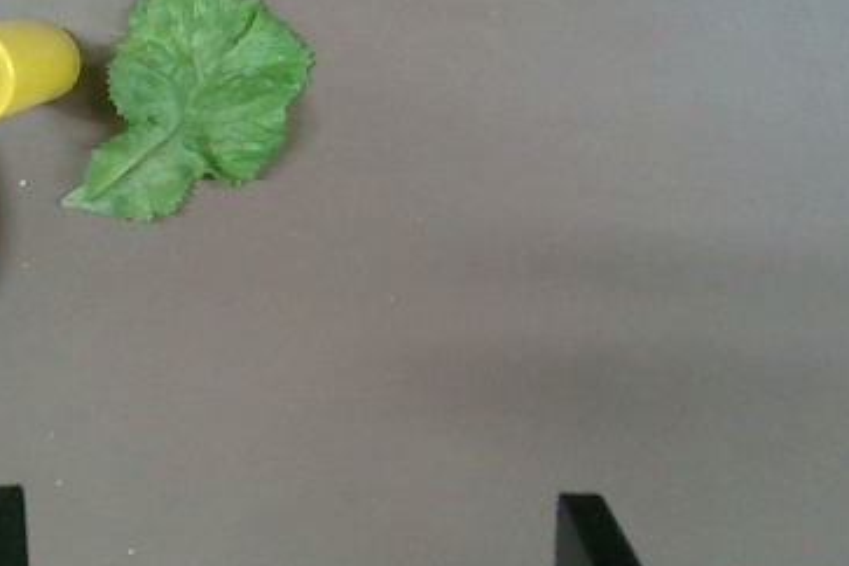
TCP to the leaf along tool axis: 0.39 m
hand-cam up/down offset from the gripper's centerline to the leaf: Up by 0.08 m
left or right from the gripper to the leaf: Left
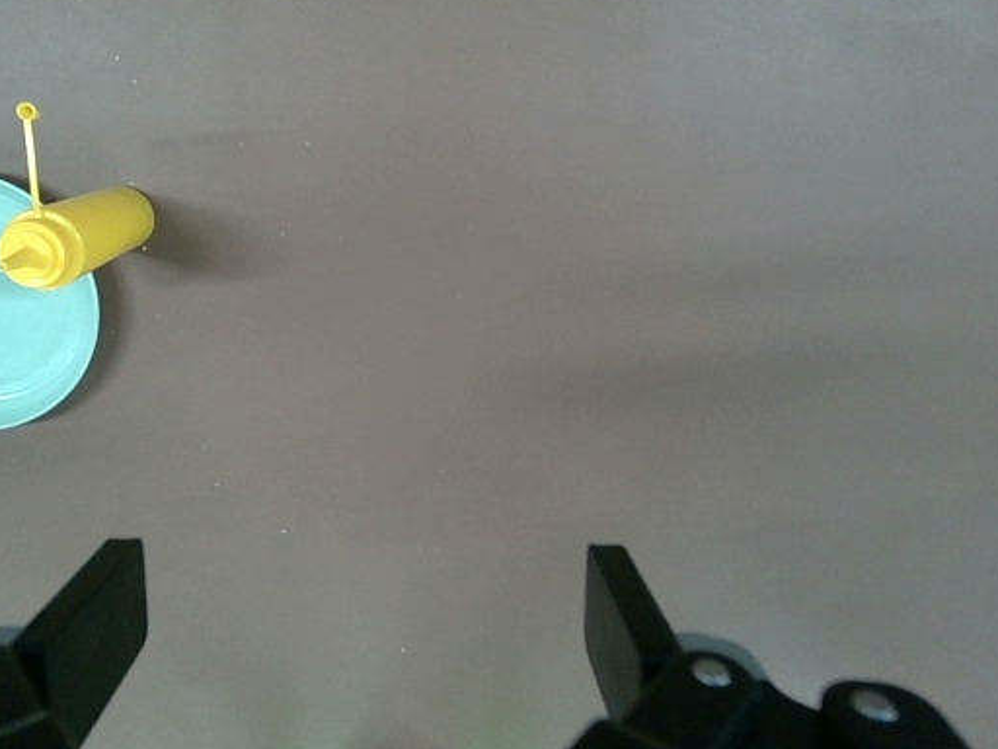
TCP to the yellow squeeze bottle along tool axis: 0.27 m
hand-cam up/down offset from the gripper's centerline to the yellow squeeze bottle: Up by 0.05 m
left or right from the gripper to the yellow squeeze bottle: Left
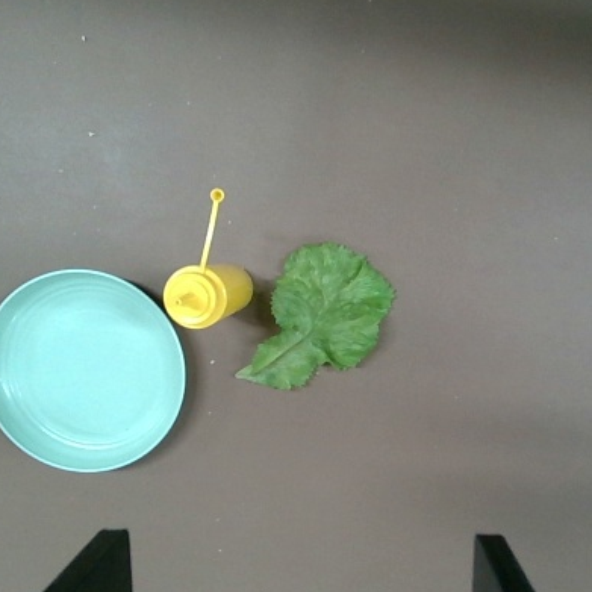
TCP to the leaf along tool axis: 0.41 m
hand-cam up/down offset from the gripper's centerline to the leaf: Up by 0.05 m
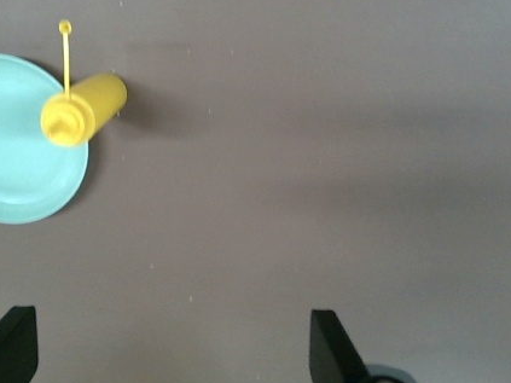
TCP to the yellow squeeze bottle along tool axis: 0.23 m
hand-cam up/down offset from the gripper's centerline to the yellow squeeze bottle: Up by 0.06 m
